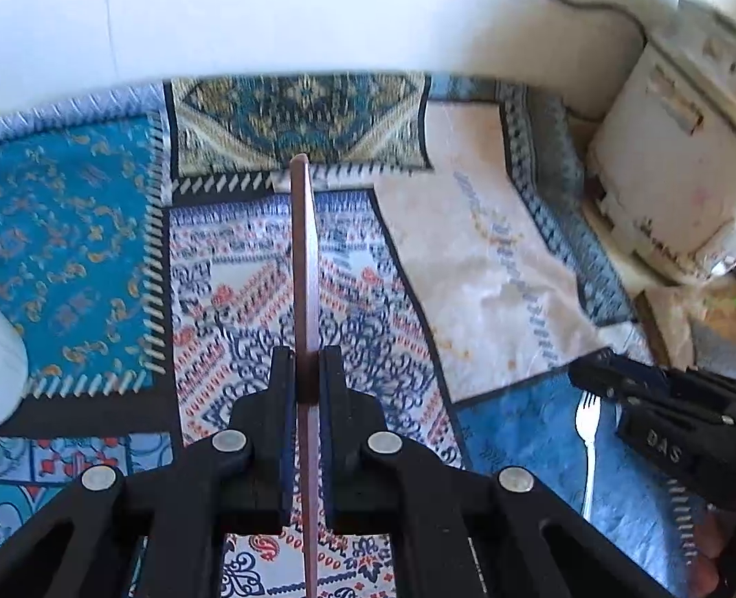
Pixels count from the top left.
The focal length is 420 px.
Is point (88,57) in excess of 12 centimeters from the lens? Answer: yep
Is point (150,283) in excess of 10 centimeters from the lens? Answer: yep
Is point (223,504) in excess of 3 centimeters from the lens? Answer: yep
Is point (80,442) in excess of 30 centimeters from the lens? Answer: nope
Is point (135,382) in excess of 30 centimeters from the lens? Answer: nope
